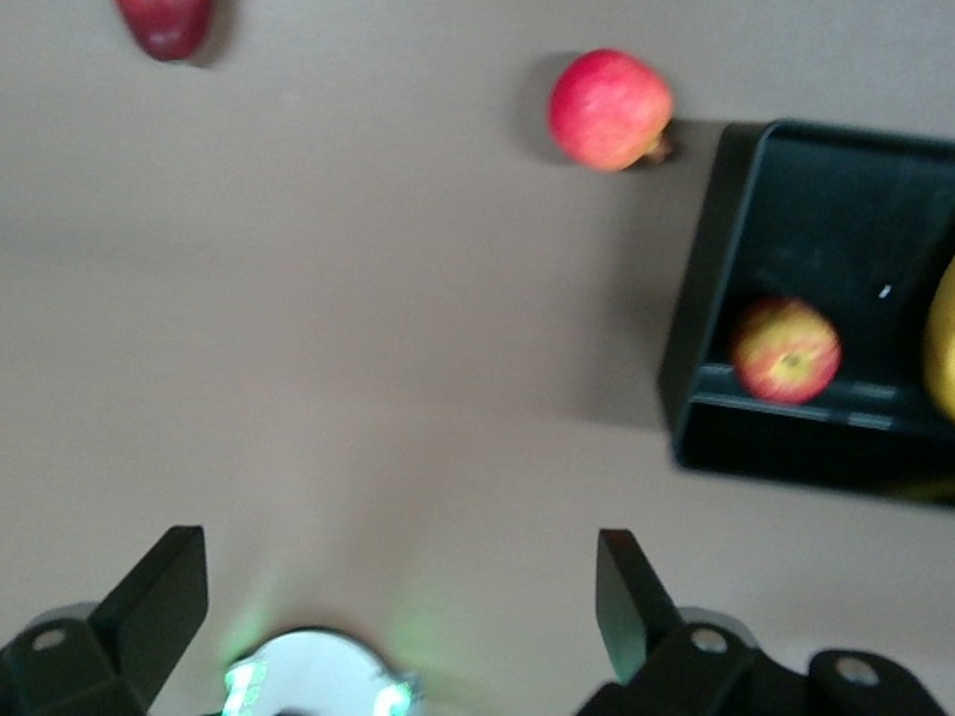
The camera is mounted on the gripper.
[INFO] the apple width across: 7.3 cm.
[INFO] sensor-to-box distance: 45.4 cm.
